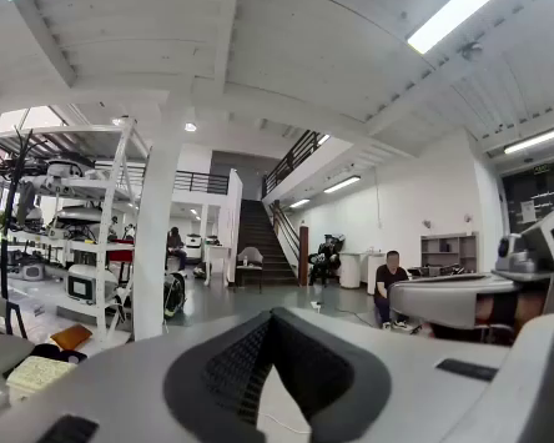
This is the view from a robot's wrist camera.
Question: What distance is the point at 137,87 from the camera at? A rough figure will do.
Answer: 4ft

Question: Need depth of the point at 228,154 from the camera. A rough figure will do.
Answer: 24ft

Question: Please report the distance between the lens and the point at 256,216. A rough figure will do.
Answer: 19ft

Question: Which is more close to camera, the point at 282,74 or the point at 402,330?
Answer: The point at 282,74

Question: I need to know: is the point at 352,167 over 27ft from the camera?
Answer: No

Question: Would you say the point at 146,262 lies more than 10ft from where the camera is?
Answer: No

